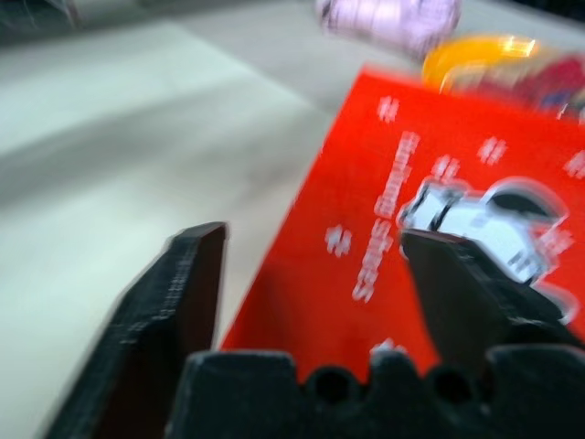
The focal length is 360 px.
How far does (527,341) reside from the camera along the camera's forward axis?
6.1cm

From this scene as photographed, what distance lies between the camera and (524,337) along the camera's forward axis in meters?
0.061

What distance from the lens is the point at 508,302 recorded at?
6.4 cm

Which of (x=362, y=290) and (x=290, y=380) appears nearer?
(x=290, y=380)

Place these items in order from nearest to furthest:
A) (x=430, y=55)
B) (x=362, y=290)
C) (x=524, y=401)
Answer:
(x=524, y=401)
(x=362, y=290)
(x=430, y=55)

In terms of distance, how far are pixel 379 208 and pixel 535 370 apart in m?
0.106

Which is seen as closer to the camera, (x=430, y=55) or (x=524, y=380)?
(x=524, y=380)

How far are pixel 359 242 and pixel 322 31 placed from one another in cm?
41.7

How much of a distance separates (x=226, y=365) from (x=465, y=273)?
1.97 inches

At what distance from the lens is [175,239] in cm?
7.9

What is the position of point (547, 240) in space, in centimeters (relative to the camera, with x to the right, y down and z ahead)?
(10.3, 0.9, 14.1)

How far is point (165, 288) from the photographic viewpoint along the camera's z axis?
65mm

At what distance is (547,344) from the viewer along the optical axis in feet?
0.198

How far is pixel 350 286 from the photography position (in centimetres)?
13.3

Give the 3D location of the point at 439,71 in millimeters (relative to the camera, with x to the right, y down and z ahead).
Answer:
(162, -158, 385)

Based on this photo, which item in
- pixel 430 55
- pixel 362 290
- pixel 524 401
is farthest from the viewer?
pixel 430 55

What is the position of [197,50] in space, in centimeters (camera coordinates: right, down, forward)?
(-10.8, -20.2, 43.1)

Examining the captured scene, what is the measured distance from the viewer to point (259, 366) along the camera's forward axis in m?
0.056

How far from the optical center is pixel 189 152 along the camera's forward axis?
30.5 cm

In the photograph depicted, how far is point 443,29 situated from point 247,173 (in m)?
0.302
